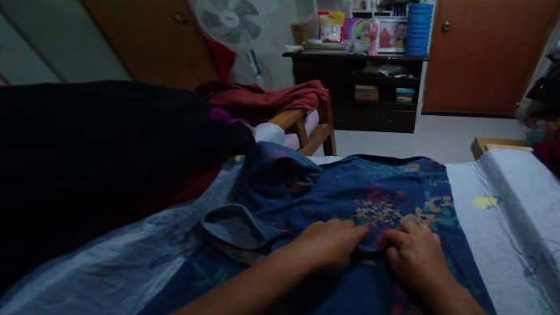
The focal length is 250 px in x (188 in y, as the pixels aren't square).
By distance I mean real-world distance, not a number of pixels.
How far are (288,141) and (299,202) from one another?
1.136 feet

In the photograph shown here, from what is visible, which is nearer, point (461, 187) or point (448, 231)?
point (448, 231)

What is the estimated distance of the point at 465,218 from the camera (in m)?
0.384

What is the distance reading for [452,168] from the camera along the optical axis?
543mm

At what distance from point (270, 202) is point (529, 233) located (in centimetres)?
44.8

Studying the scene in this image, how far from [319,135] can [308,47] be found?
0.992 metres

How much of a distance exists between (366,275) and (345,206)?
6.44 inches

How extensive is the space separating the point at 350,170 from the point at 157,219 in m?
0.350

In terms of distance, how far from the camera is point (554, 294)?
0.706 feet

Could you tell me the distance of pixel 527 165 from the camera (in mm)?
411

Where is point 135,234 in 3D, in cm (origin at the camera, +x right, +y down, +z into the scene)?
(-15.9, 12.3, 39.6)

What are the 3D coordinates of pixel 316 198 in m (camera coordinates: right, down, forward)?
(0.069, 0.108, 0.519)

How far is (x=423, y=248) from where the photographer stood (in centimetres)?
29.3

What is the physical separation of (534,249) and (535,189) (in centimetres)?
16.6

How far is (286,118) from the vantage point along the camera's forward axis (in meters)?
0.776

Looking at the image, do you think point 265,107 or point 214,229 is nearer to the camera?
point 214,229

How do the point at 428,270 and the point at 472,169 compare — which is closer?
the point at 428,270

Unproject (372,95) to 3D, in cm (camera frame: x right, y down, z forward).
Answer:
(62.3, -60.2, 173.4)

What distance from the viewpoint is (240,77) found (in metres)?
2.470

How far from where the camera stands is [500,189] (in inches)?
15.43

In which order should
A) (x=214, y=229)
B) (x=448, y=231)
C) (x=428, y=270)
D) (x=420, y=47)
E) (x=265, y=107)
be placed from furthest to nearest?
(x=420, y=47) > (x=265, y=107) > (x=214, y=229) > (x=448, y=231) > (x=428, y=270)

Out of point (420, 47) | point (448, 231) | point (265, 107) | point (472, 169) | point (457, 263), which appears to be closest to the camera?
point (457, 263)

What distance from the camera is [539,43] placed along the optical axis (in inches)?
54.19
